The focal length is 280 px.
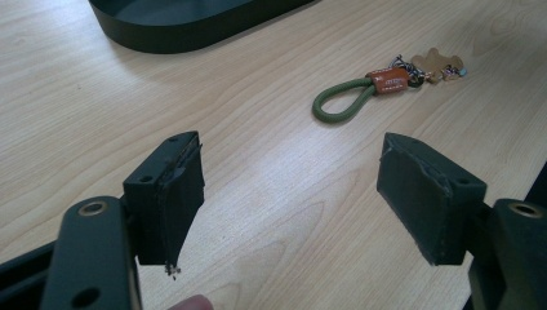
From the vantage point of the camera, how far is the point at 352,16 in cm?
32.3

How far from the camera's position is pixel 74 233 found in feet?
0.207

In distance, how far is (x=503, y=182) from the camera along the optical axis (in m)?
0.214

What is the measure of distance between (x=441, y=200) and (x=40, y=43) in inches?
13.45

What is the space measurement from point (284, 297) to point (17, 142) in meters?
0.217

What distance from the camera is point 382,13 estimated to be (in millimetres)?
331

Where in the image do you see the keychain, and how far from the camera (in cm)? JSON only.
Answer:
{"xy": [379, 84], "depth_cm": 24.7}

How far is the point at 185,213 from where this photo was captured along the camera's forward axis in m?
0.090

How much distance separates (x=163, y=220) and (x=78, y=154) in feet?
0.554

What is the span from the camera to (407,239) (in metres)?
0.184

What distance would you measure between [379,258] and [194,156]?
14.0 cm

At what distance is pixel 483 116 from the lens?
0.251 m

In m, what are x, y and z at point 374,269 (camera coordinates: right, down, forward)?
(0.063, 0.071, 0.173)

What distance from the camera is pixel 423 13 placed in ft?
1.111

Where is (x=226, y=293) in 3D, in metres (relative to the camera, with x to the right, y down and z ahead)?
(-0.027, 0.079, 0.160)

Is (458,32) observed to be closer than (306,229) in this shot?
No

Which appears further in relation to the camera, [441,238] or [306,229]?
[306,229]

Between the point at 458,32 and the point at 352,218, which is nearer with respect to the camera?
the point at 352,218
